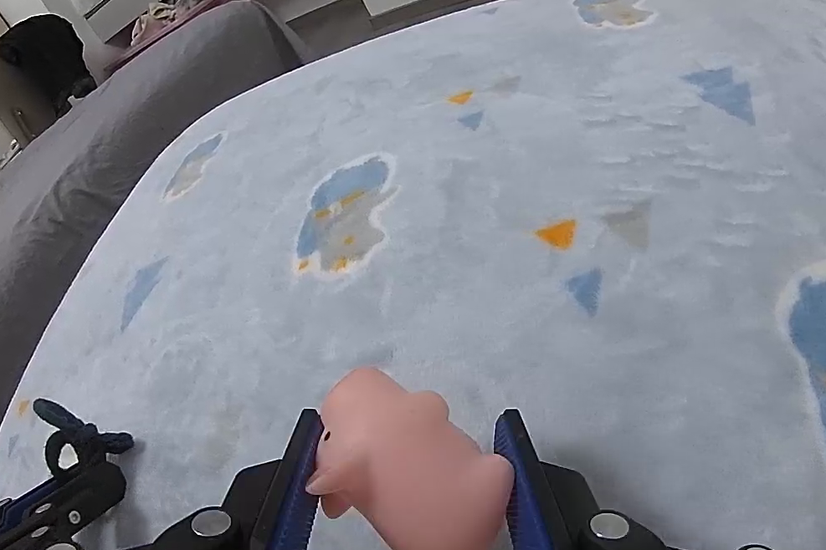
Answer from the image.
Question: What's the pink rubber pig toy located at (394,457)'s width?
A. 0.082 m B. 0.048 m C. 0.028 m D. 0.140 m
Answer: C. 0.028 m

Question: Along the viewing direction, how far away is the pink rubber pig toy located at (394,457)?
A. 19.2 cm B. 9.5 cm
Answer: B. 9.5 cm

